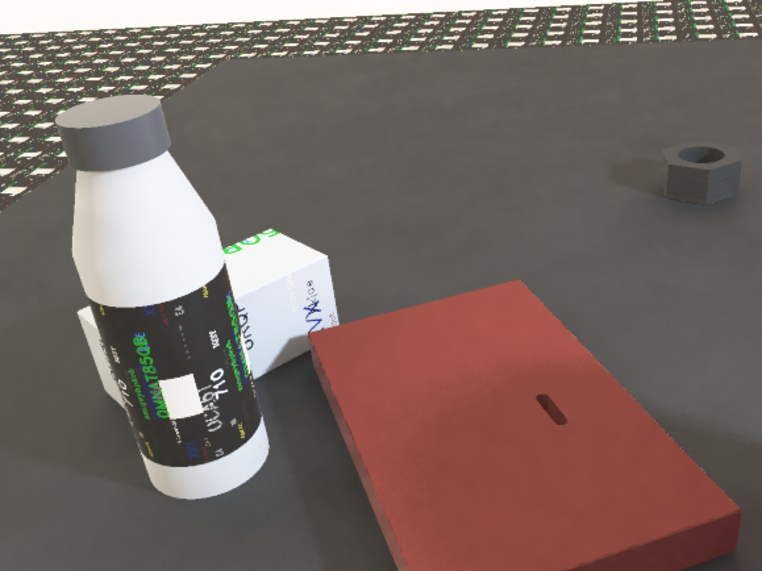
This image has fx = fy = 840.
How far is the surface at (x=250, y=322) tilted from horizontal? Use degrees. 90°
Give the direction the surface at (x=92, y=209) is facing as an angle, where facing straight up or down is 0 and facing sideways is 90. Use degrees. 70°
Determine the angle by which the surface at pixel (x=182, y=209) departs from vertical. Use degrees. 20°
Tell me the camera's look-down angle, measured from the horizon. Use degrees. 29°
